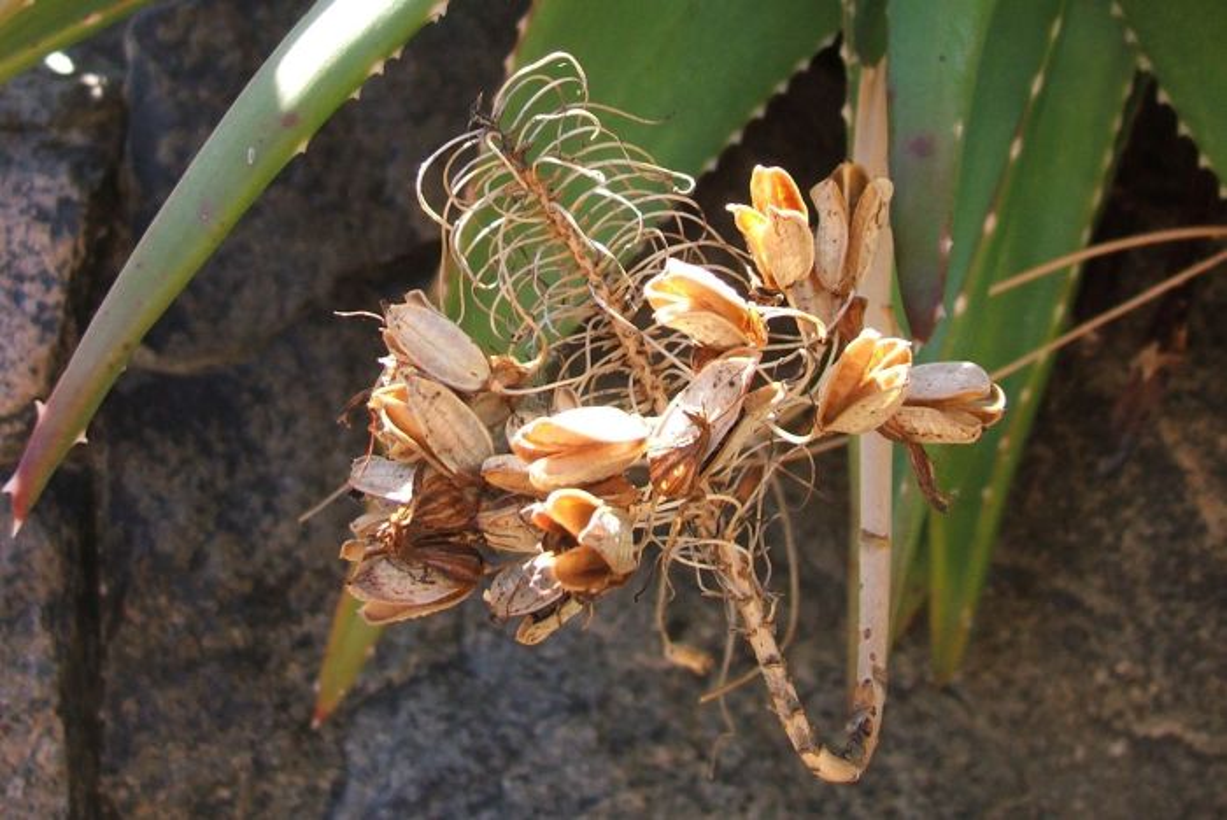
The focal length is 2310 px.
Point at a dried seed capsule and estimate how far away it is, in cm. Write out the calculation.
Pixel: (698, 423)
Opposite edges: (656, 489), (744, 353)
Size in pixels = √((744 - 656)² + (489 - 353)²) = 162 px
True size ≈ 3.6 cm
Distance from the camera = focal length × true size / size in pixels = 2310 × 3.6 / 162 = 51.3 cm
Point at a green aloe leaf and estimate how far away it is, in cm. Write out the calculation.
Pixel: (342, 656)
Opposite edges: (318, 726), (360, 601)
Size in pixels = √((360 - 318)² + (726 - 601)²) = 132 px
True size ≈ 4.3 cm
Distance from the camera = focal length × true size / size in pixels = 2310 × 4.3 / 132 = 75.2 cm
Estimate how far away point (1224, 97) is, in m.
0.732
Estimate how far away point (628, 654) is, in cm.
86.6
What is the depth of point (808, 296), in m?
0.555
